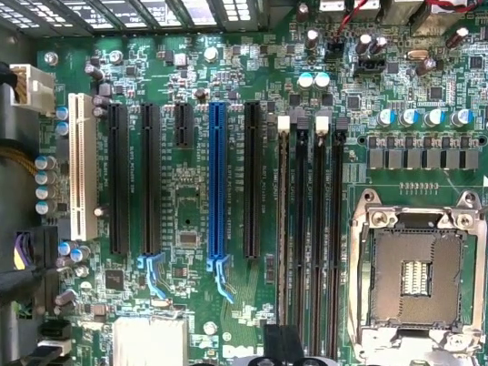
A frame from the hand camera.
Input: What's the distance from my viewpoint to the processor socket located at (416, 279)? Report lengths in cm.
Output: 20.9 cm.
Input: For my lab report, what is the width of the processor socket located at (416, 279)? Report lengths in cm.
Output: 7.8 cm.
